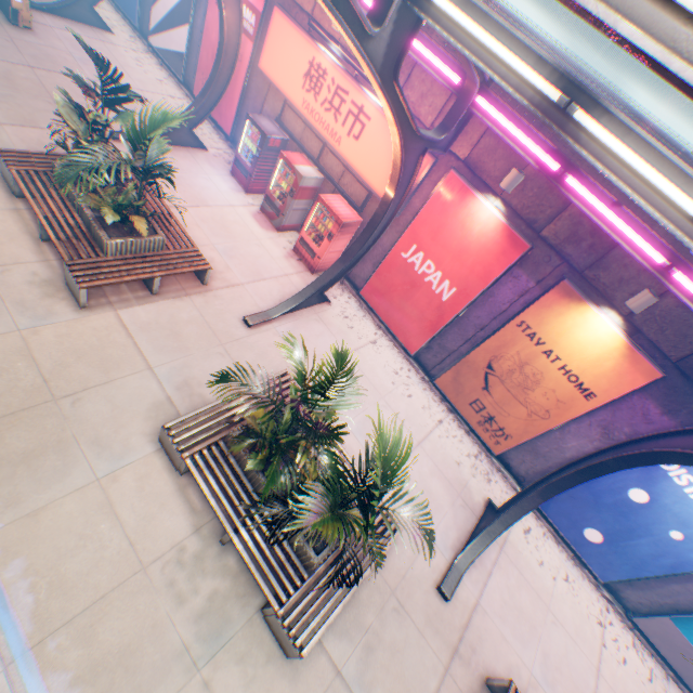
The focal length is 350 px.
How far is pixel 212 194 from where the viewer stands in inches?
424

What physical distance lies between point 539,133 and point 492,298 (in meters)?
3.52

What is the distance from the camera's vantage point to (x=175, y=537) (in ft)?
17.5

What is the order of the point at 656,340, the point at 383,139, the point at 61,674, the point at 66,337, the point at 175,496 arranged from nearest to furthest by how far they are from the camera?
the point at 61,674 → the point at 175,496 → the point at 66,337 → the point at 656,340 → the point at 383,139

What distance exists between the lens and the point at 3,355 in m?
5.62

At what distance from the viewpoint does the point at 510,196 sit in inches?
301

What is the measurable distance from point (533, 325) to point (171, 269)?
8234mm

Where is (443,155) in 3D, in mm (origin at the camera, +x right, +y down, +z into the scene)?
(2132, -4204, 7621)

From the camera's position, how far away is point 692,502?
7.11 m

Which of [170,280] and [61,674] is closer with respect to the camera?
[61,674]

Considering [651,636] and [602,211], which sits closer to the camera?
[602,211]

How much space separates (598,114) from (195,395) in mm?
7190

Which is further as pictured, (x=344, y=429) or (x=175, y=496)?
(x=344, y=429)

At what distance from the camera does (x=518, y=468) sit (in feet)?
31.2

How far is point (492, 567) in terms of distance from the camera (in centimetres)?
780

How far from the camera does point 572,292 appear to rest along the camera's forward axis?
24.1 feet

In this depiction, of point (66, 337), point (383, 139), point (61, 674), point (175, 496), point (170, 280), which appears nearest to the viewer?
point (61, 674)

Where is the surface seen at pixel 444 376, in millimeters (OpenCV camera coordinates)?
(2817, 856, 9961)

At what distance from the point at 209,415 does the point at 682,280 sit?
8.10 metres

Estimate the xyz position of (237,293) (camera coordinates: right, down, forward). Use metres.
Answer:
(-2.78, -1.34, 8.86)

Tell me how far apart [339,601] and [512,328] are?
22.0 ft

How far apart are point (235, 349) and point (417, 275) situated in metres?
5.19

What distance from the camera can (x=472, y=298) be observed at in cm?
875
